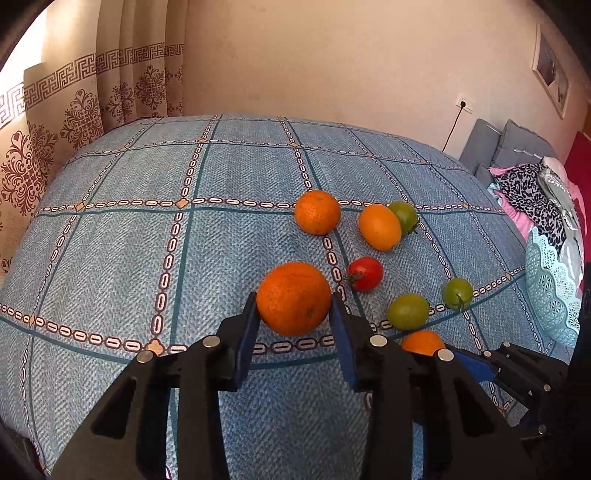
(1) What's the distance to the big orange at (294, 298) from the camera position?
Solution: roughly 100 mm
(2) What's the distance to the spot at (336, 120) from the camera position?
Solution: roughly 991 mm
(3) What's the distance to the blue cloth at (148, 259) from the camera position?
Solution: roughly 144 mm
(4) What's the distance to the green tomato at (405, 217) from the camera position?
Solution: roughly 195 mm
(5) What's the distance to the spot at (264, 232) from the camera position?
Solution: roughly 184 mm
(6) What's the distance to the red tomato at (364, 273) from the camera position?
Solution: roughly 151 mm
